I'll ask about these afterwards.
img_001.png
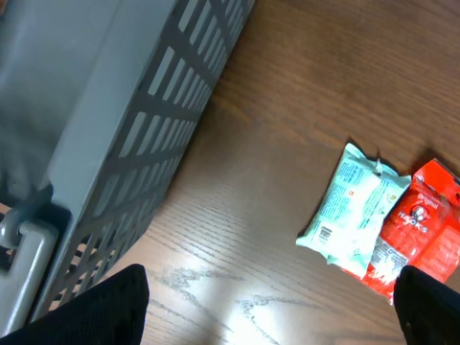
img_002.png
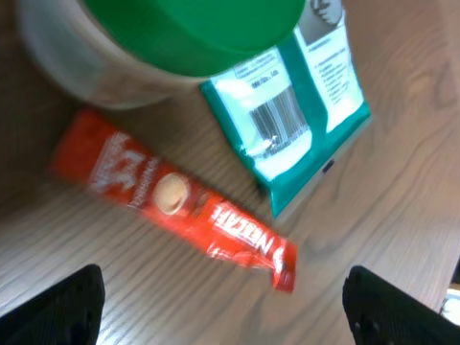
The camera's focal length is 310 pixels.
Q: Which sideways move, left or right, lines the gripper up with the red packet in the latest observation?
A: left
